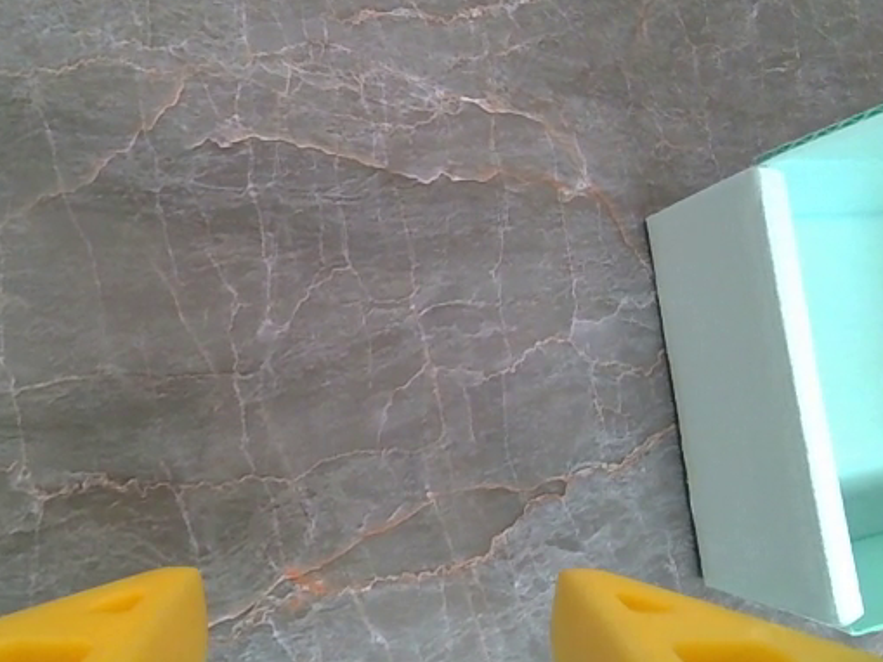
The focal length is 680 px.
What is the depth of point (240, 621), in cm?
14.4
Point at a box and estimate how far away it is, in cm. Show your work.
Location: (797, 267)
Endpoints: (791, 144), (791, 610)
Apparent size = 610 - 144 = 466 px
Actual size ≈ 10.6 cm
Distance = focal length · actual size / apparent size = 680 · 10.6 / 466 = 15.5 cm
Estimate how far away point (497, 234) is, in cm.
17.4
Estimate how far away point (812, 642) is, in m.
0.069
